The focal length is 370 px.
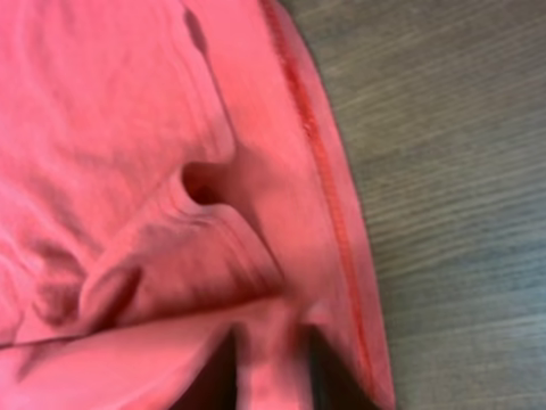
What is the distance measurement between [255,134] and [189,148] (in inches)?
1.27

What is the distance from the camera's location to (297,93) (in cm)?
15.2

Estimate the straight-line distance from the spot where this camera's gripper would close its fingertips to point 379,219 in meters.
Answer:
0.081

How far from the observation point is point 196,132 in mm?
167

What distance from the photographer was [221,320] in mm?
174

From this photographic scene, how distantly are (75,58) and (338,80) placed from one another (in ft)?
0.409

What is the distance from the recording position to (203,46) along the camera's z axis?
0.159 metres

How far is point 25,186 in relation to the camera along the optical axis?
0.196m

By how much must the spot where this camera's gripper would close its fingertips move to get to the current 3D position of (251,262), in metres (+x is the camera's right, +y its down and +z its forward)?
(-0.011, -0.009, 0.073)

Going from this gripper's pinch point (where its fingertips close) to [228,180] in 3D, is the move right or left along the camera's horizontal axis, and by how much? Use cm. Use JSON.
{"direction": "left", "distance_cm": 2.2}

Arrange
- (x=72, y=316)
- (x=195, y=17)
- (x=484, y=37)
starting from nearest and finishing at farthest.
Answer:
(x=484, y=37) < (x=195, y=17) < (x=72, y=316)

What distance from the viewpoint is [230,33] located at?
155mm

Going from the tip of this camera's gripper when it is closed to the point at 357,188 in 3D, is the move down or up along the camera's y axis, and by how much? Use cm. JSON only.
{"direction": "up", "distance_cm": 4.2}

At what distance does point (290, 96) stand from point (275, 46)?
0.021 metres

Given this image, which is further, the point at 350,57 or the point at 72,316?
the point at 72,316

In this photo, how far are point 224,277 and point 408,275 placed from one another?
83 millimetres

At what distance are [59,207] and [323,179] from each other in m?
0.137

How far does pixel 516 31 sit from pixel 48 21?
0.668ft

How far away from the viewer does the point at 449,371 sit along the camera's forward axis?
0.528 feet

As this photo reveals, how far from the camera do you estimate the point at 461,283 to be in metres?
0.153

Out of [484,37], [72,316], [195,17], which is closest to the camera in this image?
[484,37]

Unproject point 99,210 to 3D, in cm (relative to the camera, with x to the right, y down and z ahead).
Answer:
(-8.7, 0.3, 18.7)

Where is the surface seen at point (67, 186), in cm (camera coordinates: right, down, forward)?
(-10.4, -1.0, 18.9)

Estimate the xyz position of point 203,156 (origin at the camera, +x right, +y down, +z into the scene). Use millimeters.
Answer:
(-31, -22, 167)

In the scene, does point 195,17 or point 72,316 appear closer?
point 195,17

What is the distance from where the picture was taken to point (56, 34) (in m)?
0.176
